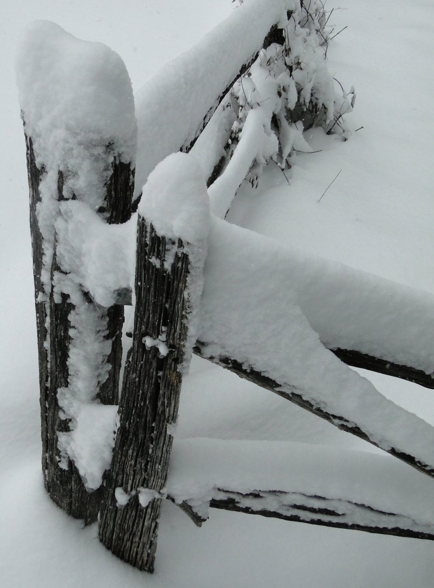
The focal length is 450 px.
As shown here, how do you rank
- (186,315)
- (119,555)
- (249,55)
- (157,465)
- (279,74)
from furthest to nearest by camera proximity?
1. (279,74)
2. (249,55)
3. (119,555)
4. (157,465)
5. (186,315)

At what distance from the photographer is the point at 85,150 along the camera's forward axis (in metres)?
0.88

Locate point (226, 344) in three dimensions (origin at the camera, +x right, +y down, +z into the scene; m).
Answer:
(0.02, 0.10, 0.92)

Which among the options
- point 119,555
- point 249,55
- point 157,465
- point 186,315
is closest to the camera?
point 186,315

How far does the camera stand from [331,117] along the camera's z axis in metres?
3.72

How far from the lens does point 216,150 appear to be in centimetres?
325

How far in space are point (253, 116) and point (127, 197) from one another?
227 centimetres

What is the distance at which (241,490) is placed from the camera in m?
1.17

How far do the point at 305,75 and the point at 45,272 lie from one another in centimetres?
306

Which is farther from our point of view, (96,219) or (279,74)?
(279,74)

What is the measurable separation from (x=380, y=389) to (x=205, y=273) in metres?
1.61

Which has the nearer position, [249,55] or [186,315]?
[186,315]

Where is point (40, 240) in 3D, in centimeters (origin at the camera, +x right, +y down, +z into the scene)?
(-41, -13, 104)

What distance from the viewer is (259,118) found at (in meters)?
3.02

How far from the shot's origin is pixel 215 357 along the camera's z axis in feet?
3.09

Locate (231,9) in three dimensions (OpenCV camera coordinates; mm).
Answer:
(177, -3414, 5371)

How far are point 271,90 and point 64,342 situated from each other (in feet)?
9.37

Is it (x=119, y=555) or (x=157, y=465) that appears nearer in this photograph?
(x=157, y=465)

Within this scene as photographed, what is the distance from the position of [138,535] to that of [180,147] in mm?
1229

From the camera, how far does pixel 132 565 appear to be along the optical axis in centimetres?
131

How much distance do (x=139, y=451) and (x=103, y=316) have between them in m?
0.34

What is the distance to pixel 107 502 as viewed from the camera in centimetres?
124

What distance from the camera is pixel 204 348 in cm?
94
